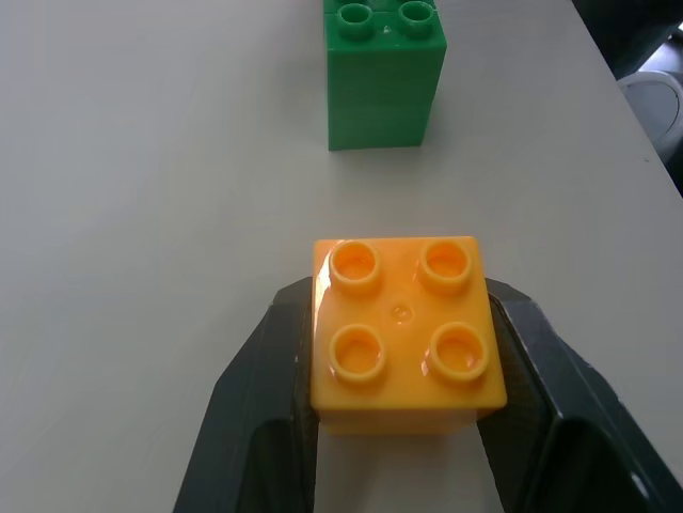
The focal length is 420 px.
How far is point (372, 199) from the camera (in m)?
0.126
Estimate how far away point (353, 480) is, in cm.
8.5
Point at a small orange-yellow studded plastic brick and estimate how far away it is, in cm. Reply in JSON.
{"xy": [407, 362], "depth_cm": 7.1}
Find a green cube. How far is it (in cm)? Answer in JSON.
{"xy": [385, 53], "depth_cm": 10.4}
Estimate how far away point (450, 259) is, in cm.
8.2
